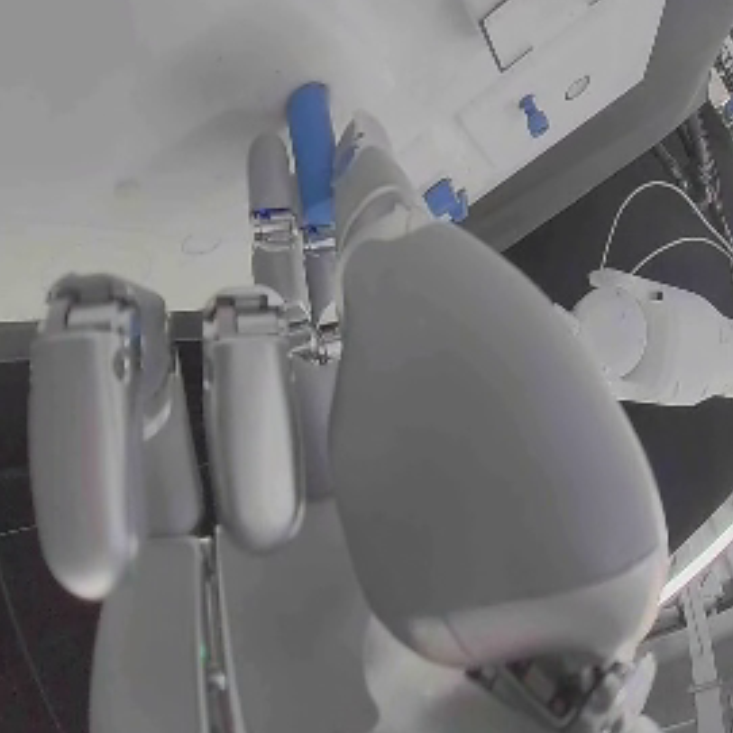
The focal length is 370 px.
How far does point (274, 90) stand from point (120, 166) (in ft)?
0.22

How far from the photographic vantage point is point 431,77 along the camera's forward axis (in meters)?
0.14

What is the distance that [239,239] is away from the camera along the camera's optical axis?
210mm

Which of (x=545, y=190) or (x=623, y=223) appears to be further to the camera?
(x=623, y=223)

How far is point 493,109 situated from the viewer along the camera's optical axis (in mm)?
185

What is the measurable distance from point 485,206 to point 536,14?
0.943 feet

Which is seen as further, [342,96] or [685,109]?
[685,109]

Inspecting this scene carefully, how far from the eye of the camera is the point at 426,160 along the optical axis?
0.21 metres

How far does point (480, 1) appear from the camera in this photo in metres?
0.10

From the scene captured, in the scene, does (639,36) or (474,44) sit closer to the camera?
(474,44)

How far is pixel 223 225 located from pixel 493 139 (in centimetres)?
18.4

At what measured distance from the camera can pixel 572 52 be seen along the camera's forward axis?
15.8cm

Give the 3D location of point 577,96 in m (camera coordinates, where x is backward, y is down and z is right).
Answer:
(-0.204, -0.154, 0.155)

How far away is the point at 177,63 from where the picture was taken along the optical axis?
90 millimetres

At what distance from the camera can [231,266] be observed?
0.781ft

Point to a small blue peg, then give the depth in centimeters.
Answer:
[309, 150], 11.4 centimeters

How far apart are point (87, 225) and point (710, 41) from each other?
1.802 ft

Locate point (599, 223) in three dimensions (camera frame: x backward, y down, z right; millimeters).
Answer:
(-718, -252, 553)
